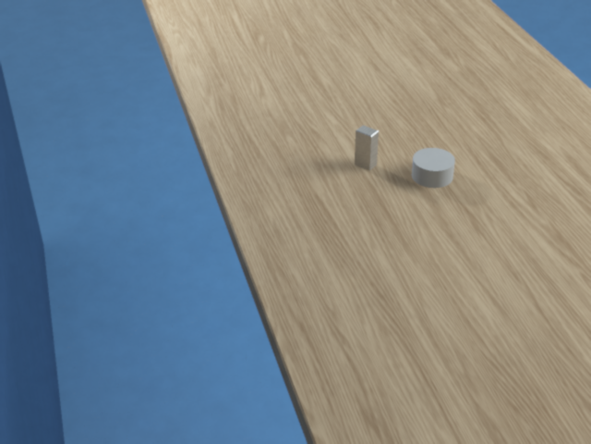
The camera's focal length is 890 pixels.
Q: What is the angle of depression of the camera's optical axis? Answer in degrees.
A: 38
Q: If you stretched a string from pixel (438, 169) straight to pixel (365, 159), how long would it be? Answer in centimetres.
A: 10.0
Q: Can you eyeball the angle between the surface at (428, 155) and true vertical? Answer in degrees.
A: 90
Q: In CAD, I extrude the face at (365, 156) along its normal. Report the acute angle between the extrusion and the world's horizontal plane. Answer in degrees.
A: 0
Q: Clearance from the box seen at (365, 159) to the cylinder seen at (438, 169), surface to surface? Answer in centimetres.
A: 4.9
